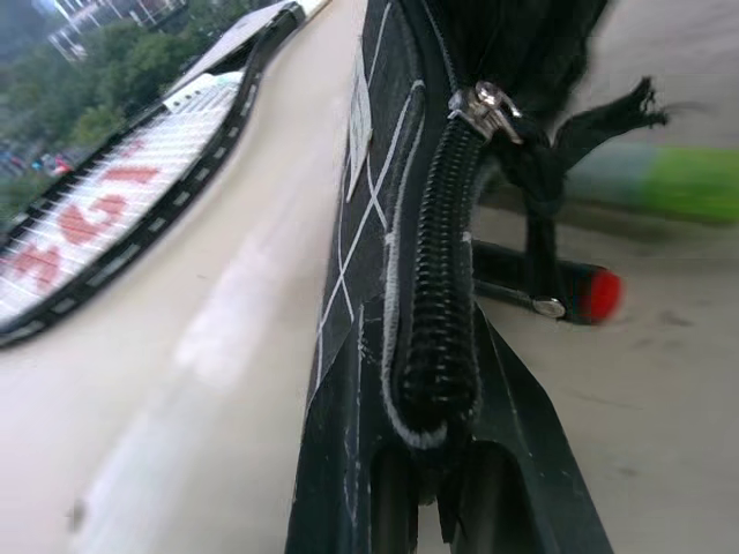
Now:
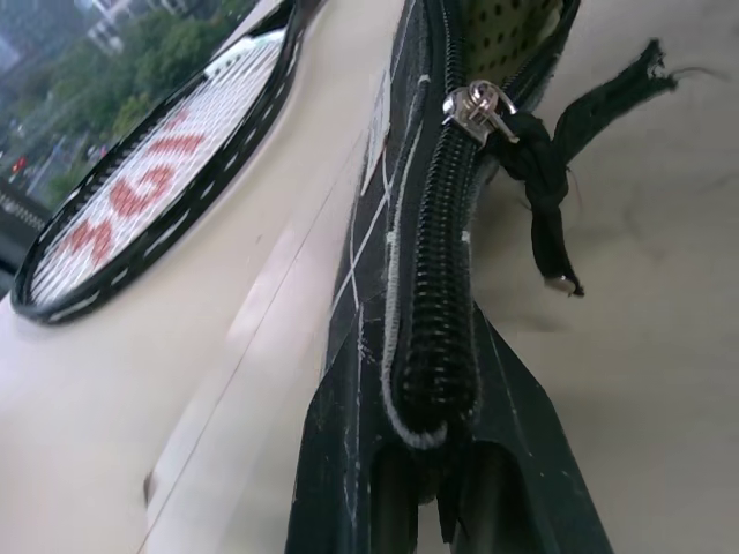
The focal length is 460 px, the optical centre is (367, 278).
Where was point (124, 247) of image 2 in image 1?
[71, 275]
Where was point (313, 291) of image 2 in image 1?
[249, 333]
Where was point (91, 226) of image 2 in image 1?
[38, 251]
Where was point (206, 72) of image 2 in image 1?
[165, 103]
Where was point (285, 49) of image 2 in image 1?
[243, 89]
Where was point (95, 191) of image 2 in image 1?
[44, 214]
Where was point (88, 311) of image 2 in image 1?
[30, 337]
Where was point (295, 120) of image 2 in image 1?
[247, 160]
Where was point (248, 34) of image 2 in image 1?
[209, 70]
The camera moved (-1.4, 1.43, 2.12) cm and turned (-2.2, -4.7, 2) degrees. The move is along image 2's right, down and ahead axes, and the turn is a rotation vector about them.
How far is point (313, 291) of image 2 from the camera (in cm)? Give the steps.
Match in image 1: (249, 333)
Lens distortion: small
With the camera's turn undone = (249, 333) rotated by (2.2, 4.7, -2) degrees = (290, 318)
Shift in y = 318 - 291 = 27 px
Pixels from centre = 318 - 278 = 40 px
Depth = (focal length · move down - pixels from centre · move ahead) / shift = (460 · 1.43 - 40 · 2.12) / 27 = (657.8 - 84.8) / 27 = 573 / 27 = 21.2 cm
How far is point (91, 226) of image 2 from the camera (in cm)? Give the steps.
Match in image 1: (38, 251)
Lens distortion: small
With the camera's turn undone = (38, 251) rotated by (2.2, 4.7, -2) degrees = (90, 245)
Shift in y = 245 - 226 = 19 px
Pixels from centre = 245 - 278 = -33 px
Depth = (focal length · move down - pixels from centre · move ahead) / shift = (460 · 1.43 - (-33) · 2.12) / 19 = (657.8 - (-69.96)) / 19 = 727.76 / 19 = 38.3 cm
